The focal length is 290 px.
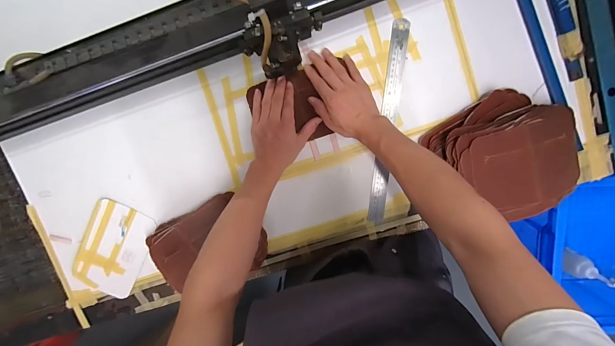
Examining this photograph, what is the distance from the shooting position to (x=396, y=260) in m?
0.487

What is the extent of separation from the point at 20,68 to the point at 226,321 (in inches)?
19.00

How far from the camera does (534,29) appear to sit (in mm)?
492

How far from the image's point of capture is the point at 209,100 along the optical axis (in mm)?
545

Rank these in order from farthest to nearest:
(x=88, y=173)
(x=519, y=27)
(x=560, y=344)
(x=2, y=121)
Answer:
(x=88, y=173) > (x=519, y=27) > (x=2, y=121) > (x=560, y=344)

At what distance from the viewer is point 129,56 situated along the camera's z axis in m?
0.391

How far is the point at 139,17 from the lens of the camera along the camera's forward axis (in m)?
0.418

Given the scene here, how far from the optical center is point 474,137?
47.5 centimetres

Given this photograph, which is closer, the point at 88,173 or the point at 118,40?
the point at 118,40

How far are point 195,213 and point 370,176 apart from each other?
0.344 metres

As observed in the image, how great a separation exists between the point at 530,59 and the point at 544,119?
0.118 meters

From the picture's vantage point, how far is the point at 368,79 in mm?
527

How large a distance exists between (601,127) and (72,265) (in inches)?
41.67

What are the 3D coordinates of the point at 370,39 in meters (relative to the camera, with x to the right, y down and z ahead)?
(0.114, -0.240, 0.516)

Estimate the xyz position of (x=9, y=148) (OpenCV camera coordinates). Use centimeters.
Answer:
(-58.6, -4.9, 55.7)

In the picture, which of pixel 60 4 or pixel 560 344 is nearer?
pixel 560 344

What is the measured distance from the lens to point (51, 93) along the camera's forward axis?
0.404m

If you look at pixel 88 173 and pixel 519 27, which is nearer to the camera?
pixel 519 27

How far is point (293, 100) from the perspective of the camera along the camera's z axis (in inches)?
20.29

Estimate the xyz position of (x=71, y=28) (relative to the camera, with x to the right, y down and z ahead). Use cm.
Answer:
(-51.4, -31.4, 61.8)

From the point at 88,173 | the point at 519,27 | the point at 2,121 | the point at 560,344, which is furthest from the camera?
the point at 88,173

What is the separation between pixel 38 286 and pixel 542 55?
42.41 inches

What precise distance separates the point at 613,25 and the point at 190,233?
2.706 feet
